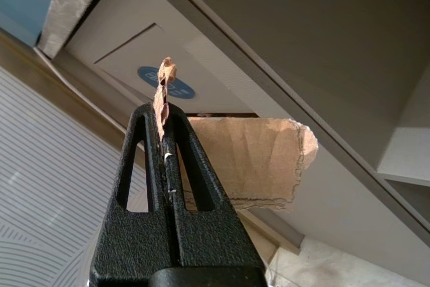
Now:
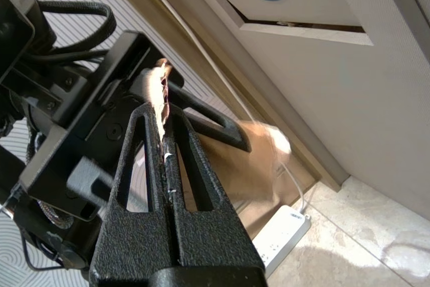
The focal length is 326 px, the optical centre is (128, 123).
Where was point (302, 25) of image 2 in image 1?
[218, 115]
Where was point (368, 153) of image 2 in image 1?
[309, 214]
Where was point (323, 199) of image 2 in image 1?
[287, 265]
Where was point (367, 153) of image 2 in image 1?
[308, 214]
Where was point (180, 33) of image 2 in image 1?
[118, 132]
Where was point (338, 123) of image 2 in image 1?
hidden
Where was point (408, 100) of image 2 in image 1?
[316, 167]
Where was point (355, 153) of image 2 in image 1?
[299, 215]
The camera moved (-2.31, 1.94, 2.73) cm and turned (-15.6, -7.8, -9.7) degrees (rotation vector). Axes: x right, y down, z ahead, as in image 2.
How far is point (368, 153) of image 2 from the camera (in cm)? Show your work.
Same point in image 1: (309, 214)
Lens distortion: too large to triangulate
Depth by eye ≈ 62.4 cm
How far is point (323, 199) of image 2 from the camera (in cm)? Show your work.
Same point in image 1: (287, 265)
Lens distortion: small
Without the rotation = (287, 265) rotated by (15.6, 7.8, 9.7) degrees = (309, 202)
Parallax in x = 309 − 323 = -14 px
Pixels from centre = 309 − 128 = 181 px
Depth = (focal length × move right − pixels from centre × move ahead) ÷ parallax = (326 × (-2.31) − 181 × 2.73) ÷ (-14) = (-753.06 − 494.13) ÷ (-14) = -1247.19 ÷ (-14) = 89.1 cm
